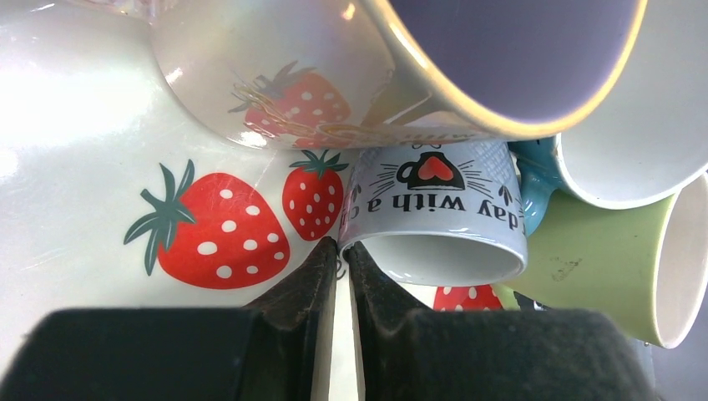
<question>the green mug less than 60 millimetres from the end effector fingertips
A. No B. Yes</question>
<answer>A.</answer>
